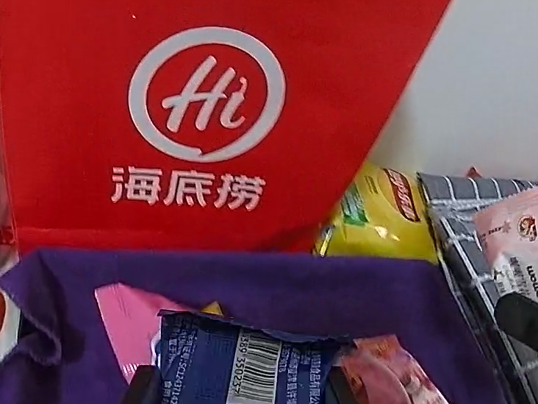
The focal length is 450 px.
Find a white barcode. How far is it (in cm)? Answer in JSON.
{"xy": [256, 355], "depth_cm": 11.9}
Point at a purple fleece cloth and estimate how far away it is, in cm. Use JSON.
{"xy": [61, 377], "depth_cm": 26.1}
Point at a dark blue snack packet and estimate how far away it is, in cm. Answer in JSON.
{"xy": [240, 391], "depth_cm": 11.1}
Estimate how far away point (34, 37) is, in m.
0.178
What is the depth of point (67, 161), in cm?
24.2
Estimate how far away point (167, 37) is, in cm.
19.6
